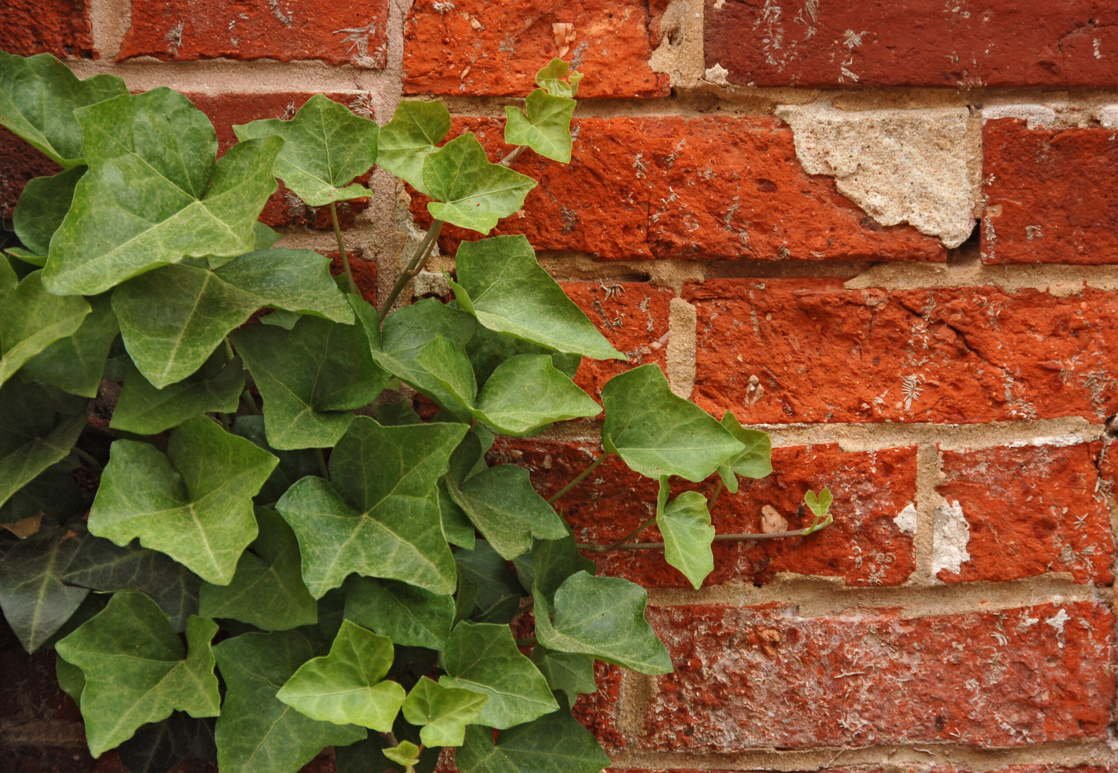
Question: camera to the young ivy leaf near (216, 305) distance pls
Give it in centimetres.
Answer: 32.0 cm

Question: From this vantage point, how far off is the leaf stem near (342, 248)? Give it in centimetres.
Answer: 36.2 cm

Question: Edge to edge, how wide is the green ivy leaf near (168, 194)? Give it in centimetres.
Answer: 8.8 cm

Question: What depth would a depth sensor at the camera report for the green ivy leaf near (168, 194)? Give it in centimetres.
Answer: 31.4 cm

Question: Judging from the image, how far is the green ivy leaf near (168, 194) from the leaf stem near (342, 248)? Give it in centimetres.
Answer: 6.8 cm

